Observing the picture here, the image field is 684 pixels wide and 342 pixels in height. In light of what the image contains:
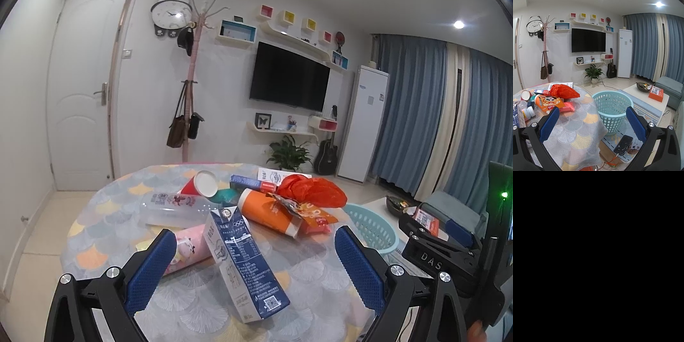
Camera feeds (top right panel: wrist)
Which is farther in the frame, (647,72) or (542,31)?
(647,72)

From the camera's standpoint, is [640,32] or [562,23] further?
[640,32]

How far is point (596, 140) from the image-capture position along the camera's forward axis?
20.2cm

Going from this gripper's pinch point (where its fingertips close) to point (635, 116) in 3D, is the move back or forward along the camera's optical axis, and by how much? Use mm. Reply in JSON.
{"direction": "back", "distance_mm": 46}

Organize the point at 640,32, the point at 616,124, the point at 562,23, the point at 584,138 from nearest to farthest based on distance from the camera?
the point at 584,138
the point at 616,124
the point at 562,23
the point at 640,32

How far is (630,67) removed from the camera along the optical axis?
2.58m

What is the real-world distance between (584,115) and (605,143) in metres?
0.34

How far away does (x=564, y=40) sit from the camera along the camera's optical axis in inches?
61.51

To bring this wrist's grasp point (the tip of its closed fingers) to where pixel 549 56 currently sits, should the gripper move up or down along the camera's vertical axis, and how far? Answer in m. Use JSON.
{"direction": "up", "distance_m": 0.683}

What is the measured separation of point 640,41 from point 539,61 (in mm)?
3065

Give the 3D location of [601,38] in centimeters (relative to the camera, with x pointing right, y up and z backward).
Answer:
(9.9, 138.3, -207.8)

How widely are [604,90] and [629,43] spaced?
1.75 m

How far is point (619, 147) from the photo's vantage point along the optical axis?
0.40m

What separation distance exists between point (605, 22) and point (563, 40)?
1.48 meters

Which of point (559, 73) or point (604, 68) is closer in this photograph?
point (559, 73)

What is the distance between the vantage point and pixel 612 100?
610 mm

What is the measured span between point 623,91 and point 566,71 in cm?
144.4

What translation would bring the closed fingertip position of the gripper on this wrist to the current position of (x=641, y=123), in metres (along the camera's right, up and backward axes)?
(0.051, -0.003, 0.060)

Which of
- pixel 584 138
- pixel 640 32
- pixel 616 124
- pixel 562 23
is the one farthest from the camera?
pixel 640 32

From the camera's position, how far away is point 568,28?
4.775 feet

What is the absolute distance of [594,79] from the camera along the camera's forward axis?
220.2cm

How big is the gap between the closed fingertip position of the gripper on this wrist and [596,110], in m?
0.18

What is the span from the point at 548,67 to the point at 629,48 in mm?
2394

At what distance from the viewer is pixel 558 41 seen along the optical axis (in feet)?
4.88

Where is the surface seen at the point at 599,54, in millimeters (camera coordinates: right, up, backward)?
(29, 930, -2325)

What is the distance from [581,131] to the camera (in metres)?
0.21

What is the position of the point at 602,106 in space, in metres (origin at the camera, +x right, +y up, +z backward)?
(0.035, -0.167, -0.619)
